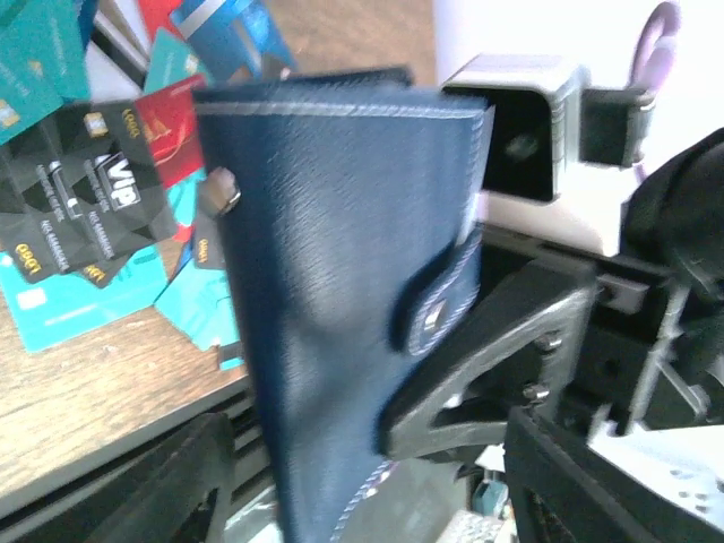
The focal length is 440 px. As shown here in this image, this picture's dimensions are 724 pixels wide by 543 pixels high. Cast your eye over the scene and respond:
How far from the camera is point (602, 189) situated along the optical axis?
0.490ft

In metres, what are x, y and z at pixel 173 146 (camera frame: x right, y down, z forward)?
(-0.127, -0.085, 0.290)

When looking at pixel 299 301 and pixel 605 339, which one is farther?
pixel 605 339

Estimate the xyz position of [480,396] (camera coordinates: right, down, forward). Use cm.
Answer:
(4.1, 4.4, 16.0)

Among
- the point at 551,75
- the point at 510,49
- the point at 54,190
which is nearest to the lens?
the point at 551,75

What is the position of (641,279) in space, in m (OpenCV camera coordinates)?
(0.094, 0.002, 0.150)

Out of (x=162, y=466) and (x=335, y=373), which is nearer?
(x=162, y=466)

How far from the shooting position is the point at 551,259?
152 millimetres

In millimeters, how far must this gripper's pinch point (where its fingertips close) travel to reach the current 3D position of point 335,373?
15

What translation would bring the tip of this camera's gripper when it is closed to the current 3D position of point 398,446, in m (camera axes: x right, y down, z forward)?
(0.008, 0.012, 0.025)

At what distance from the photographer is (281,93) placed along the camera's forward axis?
0.069m

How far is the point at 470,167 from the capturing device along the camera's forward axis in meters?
0.110

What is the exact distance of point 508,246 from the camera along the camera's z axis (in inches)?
6.44

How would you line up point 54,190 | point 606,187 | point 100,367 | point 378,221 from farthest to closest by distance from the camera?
point 100,367
point 54,190
point 606,187
point 378,221

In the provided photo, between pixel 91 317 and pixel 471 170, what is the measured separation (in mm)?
239

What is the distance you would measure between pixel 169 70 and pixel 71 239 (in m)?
0.127

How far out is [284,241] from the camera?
7.7 centimetres

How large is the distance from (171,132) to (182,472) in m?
0.267

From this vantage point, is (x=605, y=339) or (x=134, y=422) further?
(x=134, y=422)

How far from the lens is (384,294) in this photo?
101 millimetres

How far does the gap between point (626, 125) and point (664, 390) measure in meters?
0.152

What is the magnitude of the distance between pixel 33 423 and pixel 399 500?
46.0 cm

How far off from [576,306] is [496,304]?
0.026 metres

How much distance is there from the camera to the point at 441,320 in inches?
4.72

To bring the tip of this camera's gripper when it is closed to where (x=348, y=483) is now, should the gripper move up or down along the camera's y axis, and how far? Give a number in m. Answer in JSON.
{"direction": "down", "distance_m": 0.020}

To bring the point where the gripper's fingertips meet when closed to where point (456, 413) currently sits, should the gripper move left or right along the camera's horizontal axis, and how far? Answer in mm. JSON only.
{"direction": "right", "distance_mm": 28}

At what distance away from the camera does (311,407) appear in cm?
9.7
